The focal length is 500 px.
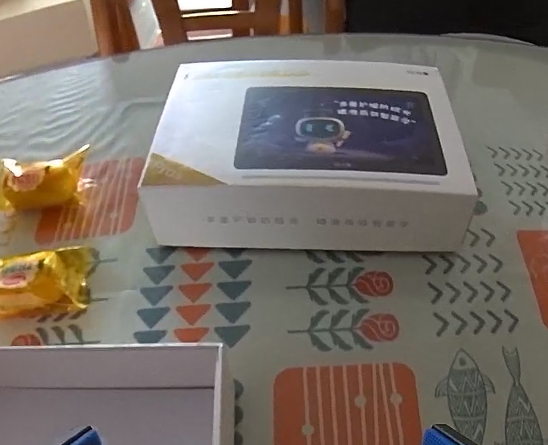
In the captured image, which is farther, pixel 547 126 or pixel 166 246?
pixel 547 126

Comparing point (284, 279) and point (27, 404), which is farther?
point (284, 279)

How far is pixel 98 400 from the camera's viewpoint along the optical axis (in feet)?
1.05

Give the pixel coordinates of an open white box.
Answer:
[226,415]

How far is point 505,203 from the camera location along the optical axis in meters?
0.44

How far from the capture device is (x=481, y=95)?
21.71 inches

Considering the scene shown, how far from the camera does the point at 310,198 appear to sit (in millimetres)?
364

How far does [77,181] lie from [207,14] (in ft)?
1.49

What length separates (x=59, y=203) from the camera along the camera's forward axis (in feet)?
1.48

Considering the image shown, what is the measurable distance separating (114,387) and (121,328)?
0.182ft

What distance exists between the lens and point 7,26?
1857mm

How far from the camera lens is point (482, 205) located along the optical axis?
43.5cm

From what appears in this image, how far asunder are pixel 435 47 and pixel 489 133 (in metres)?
0.18

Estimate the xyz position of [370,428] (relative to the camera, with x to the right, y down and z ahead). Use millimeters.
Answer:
(66, 136, 310)

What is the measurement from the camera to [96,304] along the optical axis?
38.6cm

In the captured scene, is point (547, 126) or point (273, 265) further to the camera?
point (547, 126)

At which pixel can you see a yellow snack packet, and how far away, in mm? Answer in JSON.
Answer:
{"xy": [29, 284], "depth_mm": 356}

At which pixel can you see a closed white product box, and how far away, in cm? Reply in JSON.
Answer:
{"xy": [310, 160], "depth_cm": 37.3}

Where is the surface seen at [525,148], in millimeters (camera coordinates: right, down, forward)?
(268, -89, 489)

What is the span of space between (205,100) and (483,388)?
327 millimetres
